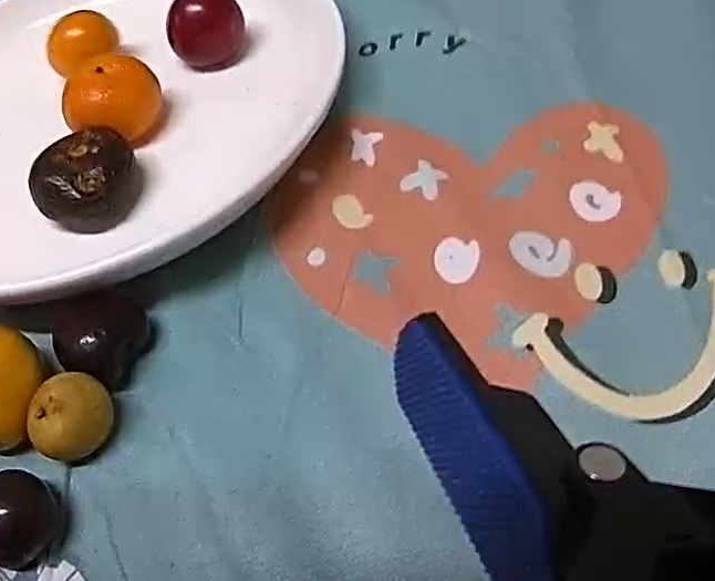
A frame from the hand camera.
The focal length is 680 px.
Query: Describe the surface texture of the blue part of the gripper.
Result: Fine parallel ridges
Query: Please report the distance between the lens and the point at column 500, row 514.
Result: I'd say 8.7 centimeters.
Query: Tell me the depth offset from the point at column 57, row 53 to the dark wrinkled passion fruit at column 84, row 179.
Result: Around -6.3 centimeters, I think.
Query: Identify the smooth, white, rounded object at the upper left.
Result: It is a plate.
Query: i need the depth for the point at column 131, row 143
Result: Somewhere near 27.9 centimeters.
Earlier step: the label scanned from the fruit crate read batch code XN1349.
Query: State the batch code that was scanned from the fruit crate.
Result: XN1349
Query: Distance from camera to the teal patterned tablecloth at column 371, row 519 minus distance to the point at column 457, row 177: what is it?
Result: Approximately -6.9 centimeters.
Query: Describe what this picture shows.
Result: A black and blue gripper is over a teal cloth printed with a heart and a smiley face, with round fruits on a white plate and more fruits beside it.
